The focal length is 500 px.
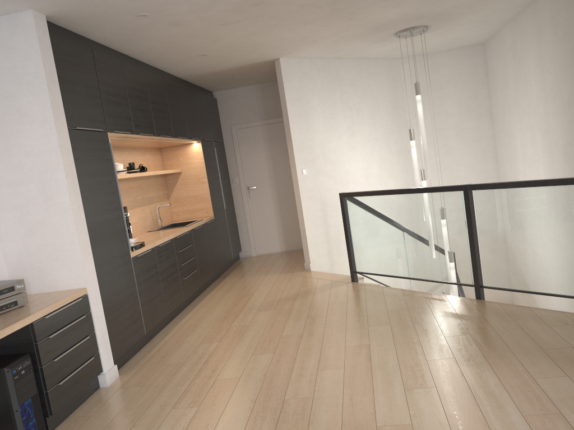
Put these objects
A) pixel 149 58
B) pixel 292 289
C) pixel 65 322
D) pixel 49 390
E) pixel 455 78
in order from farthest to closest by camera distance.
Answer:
pixel 455 78 > pixel 292 289 > pixel 149 58 > pixel 65 322 > pixel 49 390

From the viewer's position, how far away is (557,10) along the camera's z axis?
4741 mm

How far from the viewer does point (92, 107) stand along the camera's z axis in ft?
13.1

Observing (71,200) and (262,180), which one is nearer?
(71,200)

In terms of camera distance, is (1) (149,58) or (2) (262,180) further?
(2) (262,180)

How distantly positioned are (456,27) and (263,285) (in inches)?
152

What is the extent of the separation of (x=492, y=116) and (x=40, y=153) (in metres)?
6.23

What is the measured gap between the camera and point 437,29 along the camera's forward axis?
588 centimetres

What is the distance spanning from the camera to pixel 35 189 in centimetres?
353

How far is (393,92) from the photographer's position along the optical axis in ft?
24.2

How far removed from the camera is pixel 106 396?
11.4ft

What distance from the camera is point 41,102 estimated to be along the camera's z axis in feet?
11.3

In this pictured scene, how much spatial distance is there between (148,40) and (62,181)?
1.72m

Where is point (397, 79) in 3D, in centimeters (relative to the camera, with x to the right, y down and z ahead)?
(164, -202, 742)

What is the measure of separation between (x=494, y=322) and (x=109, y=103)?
3.60 m

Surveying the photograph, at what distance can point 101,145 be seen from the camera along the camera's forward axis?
4052mm

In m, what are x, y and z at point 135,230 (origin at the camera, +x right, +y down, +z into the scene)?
(-1.76, 0.18, 5.78)

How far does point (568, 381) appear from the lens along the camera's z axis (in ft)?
8.92

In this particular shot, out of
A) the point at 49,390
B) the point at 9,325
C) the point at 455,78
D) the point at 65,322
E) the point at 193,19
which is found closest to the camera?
the point at 9,325

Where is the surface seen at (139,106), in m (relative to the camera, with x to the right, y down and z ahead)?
(-1.45, -1.08, 4.92)

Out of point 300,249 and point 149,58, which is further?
point 300,249

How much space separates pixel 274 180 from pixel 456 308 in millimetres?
4317

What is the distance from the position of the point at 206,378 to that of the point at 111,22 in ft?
9.18
